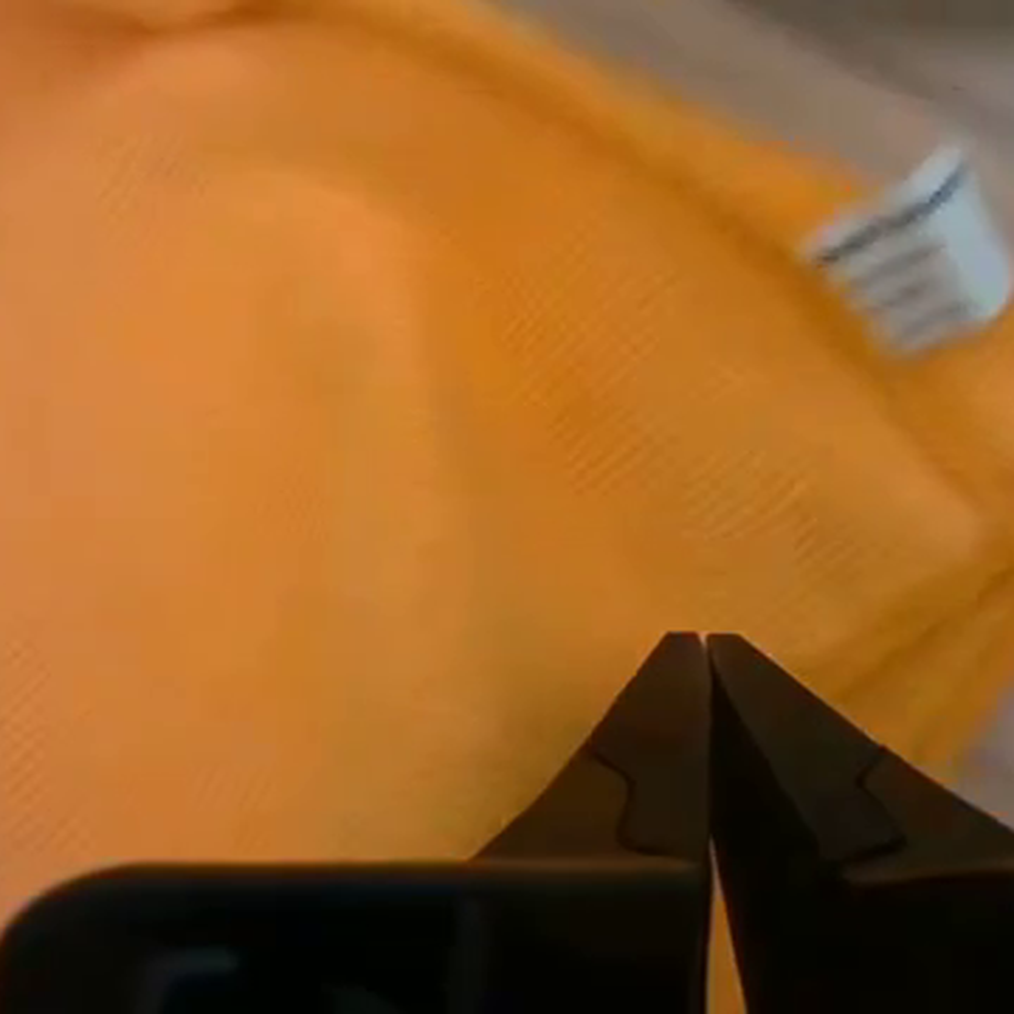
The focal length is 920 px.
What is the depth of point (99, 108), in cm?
15.5
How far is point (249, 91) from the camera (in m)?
0.149
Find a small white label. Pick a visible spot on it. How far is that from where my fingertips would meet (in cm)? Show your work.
Where the fingertips would meet: pixel (716, 669), depth ~ 10.9 cm
Small white label: pixel (914, 246), depth ~ 11.9 cm
Forward = object depth - fingertip depth = 11.9 - 10.9 = 1.0 cm
Right of the fingertips ~ 2.7 cm
Down from the fingertips ~ -5.3 cm
Total distance = sqrt(forward**2 + right**2 + down**2) = sqrt(1.0**2 + 2.7**2 + (-5.3)**2) = 6.0 cm
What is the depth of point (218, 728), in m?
0.135
